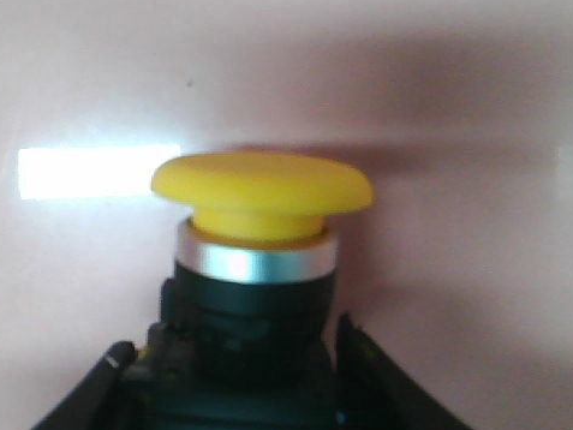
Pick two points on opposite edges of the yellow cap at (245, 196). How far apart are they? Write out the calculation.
True size ≈ 3.7 cm
Edge pixels: (166, 196), (371, 196)
Apparent size = 371 − 166 = 205 px
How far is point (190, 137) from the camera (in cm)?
13.9
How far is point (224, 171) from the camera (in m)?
0.10
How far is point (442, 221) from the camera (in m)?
0.14
